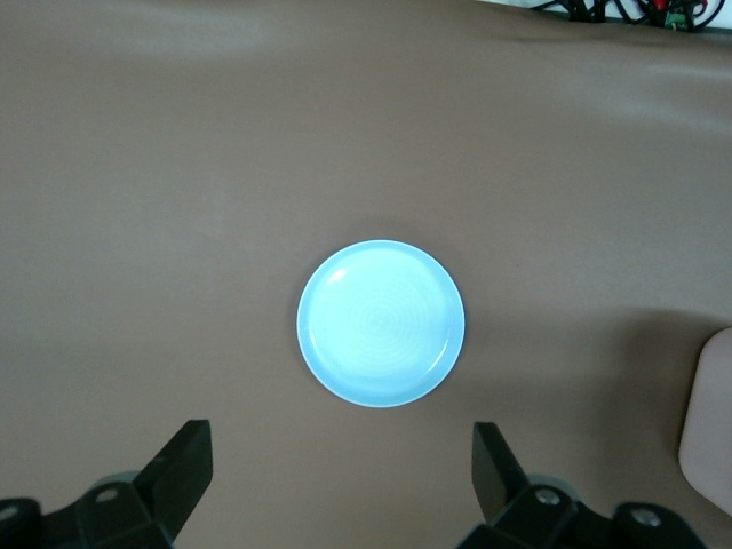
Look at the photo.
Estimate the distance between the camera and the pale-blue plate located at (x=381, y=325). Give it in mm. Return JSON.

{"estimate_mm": 505}

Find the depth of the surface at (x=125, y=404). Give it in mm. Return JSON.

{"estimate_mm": 508}

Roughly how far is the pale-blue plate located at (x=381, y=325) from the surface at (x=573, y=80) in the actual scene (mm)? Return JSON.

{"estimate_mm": 362}

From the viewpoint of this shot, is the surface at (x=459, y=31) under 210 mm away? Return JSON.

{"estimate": false}

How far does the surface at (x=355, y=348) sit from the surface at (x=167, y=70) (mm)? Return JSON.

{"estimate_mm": 389}

